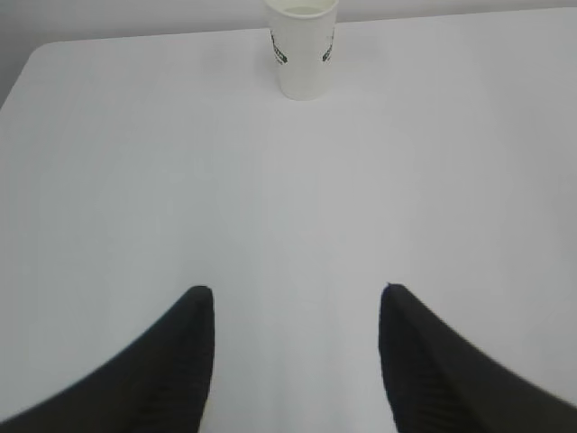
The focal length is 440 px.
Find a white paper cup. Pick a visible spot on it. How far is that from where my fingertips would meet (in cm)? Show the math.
Where the fingertips would meet: pixel (296, 318), depth ≈ 12.0 cm
White paper cup: pixel (301, 24), depth ≈ 43.8 cm
Ahead = object depth - fingertip depth = 43.8 - 12.0 = 31.8 cm
Right of the fingertips ≈ 1.0 cm
Down from the fingertips ≈ -20.6 cm
Straight-line distance = sqrt(ahead^2 + right^2 + down^2) = sqrt(31.8^2 + 1.0^2 + (-20.6)^2) = 37.9 cm
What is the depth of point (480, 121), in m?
0.48
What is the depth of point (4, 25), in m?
0.62
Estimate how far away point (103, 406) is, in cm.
6.7
